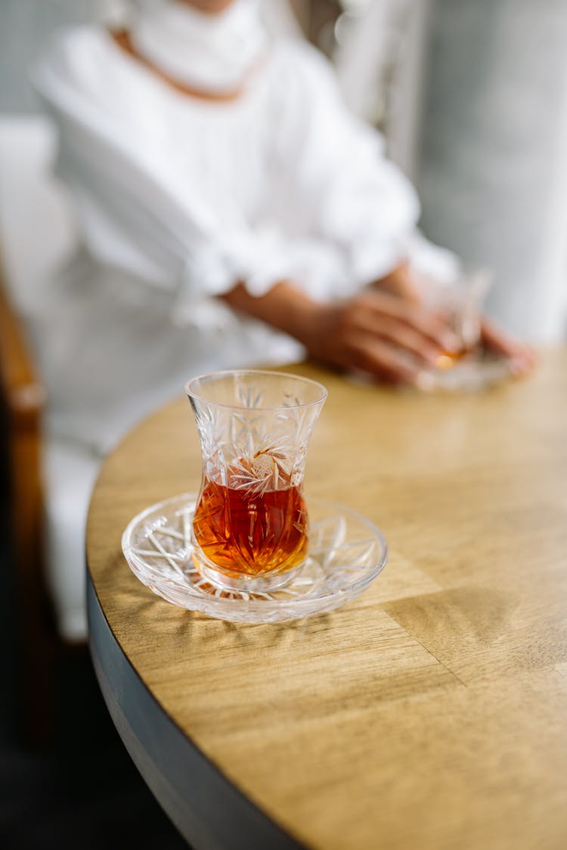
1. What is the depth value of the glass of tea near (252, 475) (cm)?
53 centimetres.
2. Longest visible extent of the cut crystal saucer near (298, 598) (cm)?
11 centimetres.
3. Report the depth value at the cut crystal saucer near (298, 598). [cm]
51 centimetres.
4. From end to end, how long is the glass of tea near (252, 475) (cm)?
9 centimetres.
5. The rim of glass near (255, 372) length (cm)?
6 centimetres.
